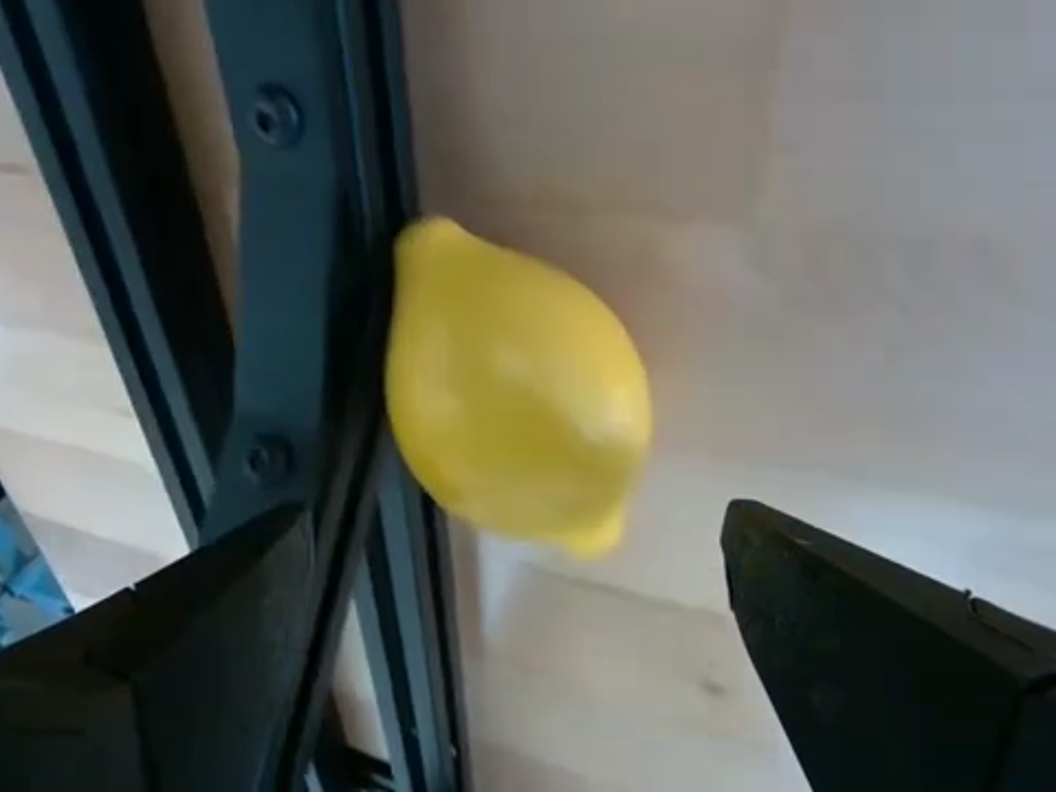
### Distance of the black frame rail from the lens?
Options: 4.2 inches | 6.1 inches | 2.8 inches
4.2 inches

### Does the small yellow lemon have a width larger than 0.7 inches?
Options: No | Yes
Yes

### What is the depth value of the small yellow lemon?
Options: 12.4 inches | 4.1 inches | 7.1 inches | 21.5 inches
4.1 inches

